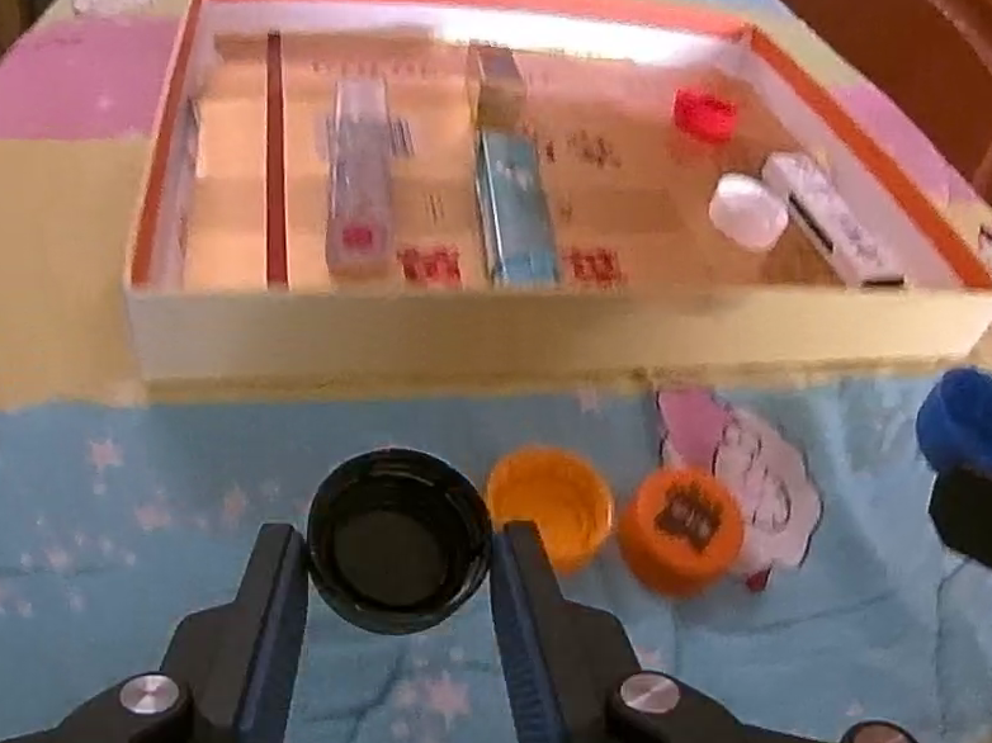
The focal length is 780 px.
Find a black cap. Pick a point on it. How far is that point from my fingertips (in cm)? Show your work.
Where the fingertips would meet: pixel (401, 547), depth ~ 13.1 cm
Black cap: pixel (398, 531), depth ~ 12.5 cm
Forward = object depth - fingertip depth = 12.5 - 13.1 = -0.6 cm
Right of the fingertips ~ 0.0 cm
Down from the fingertips ~ -0.4 cm
Straight-line distance = sqrt(forward**2 + right**2 + down**2) = sqrt((-0.6)**2 + 0.0**2 + (-0.4)**2) = 0.7 cm
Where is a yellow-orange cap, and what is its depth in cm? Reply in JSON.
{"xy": [680, 525], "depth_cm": 17.2}
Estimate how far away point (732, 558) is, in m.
0.168
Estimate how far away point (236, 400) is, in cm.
19.8
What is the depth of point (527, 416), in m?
0.206
